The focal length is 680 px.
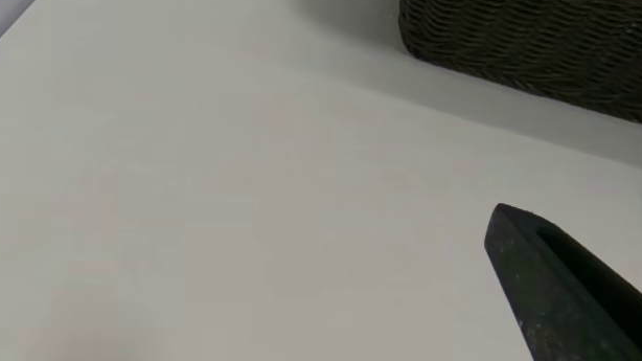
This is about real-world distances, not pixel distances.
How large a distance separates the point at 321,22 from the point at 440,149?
141 millimetres

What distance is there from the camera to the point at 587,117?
49.7 centimetres

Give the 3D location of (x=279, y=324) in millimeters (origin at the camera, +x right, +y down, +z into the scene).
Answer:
(-20, 67, 314)

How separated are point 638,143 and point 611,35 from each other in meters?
0.082

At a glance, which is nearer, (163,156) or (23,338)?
(23,338)

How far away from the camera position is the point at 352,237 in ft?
1.203

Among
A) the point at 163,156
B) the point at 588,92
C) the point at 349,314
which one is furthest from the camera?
the point at 588,92

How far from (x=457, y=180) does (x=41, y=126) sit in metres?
0.244

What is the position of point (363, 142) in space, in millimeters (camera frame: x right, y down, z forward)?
(23, -22, 425)

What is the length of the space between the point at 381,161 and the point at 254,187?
3.28 inches

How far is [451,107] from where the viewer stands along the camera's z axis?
0.472 metres

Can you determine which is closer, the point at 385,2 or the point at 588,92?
the point at 588,92

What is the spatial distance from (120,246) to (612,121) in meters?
0.347

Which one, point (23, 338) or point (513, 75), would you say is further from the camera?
point (513, 75)

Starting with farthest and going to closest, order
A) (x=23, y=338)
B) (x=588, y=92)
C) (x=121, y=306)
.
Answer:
(x=588, y=92), (x=121, y=306), (x=23, y=338)

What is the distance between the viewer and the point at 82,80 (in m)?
0.403

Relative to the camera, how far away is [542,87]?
1.630ft

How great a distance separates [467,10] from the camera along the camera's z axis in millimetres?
453

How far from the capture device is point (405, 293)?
348 mm

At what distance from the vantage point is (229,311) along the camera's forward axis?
1.023 feet

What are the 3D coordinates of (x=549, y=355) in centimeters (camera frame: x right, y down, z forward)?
(3.4, 2.7, 10.9)

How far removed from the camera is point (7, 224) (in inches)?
12.31

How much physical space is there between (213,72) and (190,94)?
3.0cm
